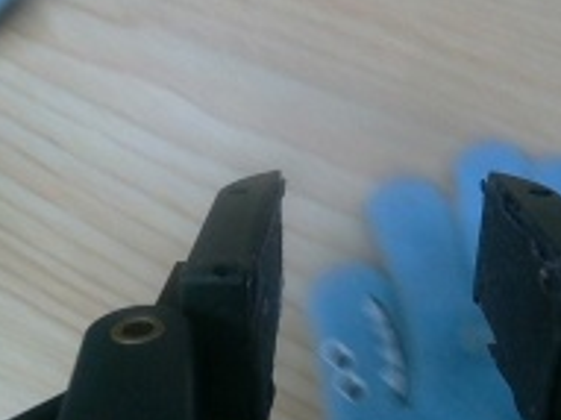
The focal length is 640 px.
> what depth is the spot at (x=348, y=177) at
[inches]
Around 6.5 in
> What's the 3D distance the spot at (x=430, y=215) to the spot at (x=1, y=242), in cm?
Around 11.0 cm
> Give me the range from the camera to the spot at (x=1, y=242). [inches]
Around 6.7 in
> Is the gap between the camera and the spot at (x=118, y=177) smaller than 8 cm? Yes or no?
No
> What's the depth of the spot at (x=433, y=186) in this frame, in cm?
Around 15.9 cm
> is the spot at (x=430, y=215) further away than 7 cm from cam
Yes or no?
Yes
